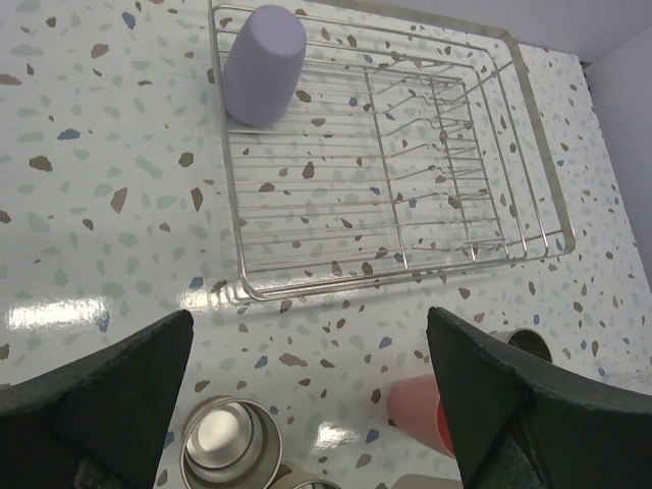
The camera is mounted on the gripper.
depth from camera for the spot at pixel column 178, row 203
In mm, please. About 412 millimeters.
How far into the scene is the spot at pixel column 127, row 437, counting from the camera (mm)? Its depth is about 97 millimeters.
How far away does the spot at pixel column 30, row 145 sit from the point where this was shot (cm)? Its depth is about 37.0 centimeters.
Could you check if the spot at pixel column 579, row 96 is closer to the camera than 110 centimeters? Yes
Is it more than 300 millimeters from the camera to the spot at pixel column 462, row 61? Yes
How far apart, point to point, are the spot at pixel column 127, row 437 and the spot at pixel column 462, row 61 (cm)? Roughly 69.8 centimeters in a straight line.
